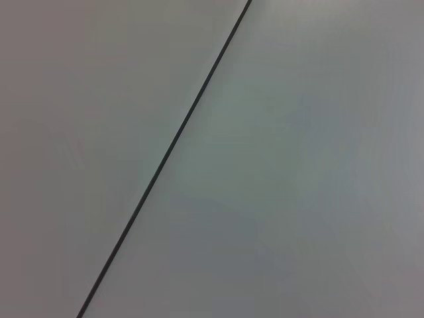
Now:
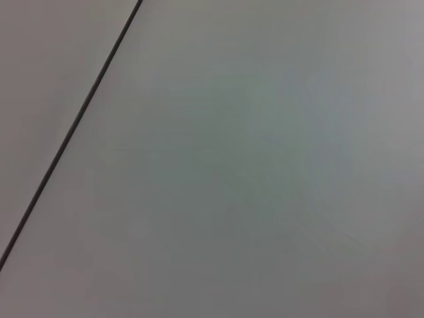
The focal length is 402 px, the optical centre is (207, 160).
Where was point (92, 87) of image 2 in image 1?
[151, 179]
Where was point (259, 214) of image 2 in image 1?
[309, 304]
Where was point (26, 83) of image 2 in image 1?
[96, 178]
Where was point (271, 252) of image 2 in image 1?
out of view
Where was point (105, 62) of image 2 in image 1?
[164, 157]
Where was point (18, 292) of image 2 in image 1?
out of view
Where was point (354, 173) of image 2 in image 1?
[404, 263]
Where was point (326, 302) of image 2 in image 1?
out of view
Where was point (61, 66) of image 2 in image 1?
[126, 162]
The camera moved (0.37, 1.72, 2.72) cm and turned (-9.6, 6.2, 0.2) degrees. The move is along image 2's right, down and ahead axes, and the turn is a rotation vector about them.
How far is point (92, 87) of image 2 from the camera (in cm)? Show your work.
Same point in image 1: (151, 179)
Lens distortion: small
With the camera's turn undone = (151, 179) rotated by (9.6, -6.2, -0.2) degrees = (105, 111)
Parallax in y = 111 − 87 = 24 px
Pixels from centre = 111 − 160 = -49 px
Depth = (focal length × move down − pixels from centre × move ahead) ÷ parallax = (402 × 1.72 − (-49) × 2.72) ÷ 24 = (691.44 − (-133.28)) ÷ 24 = 824.72 ÷ 24 = 34.4 cm
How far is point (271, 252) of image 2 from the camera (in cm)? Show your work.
Same point in image 1: out of view, so can't triangulate
Depth ≈ 34.9 cm
